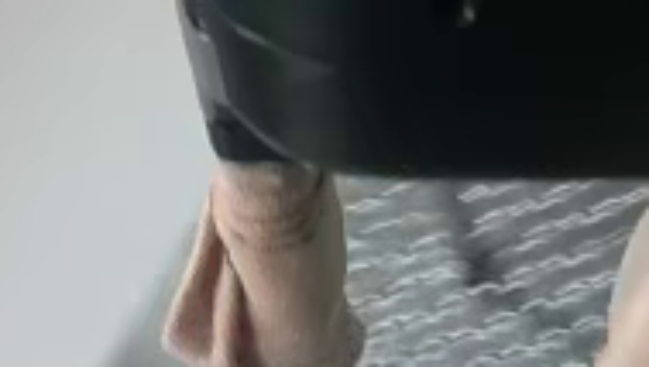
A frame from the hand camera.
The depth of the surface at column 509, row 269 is 15.0 inches.
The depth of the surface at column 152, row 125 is 18.3 inches.
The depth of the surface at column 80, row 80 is 19.3 inches.
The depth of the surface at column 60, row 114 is 18.8 inches.
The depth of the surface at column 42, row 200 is 17.7 inches.
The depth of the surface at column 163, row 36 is 19.6 inches.
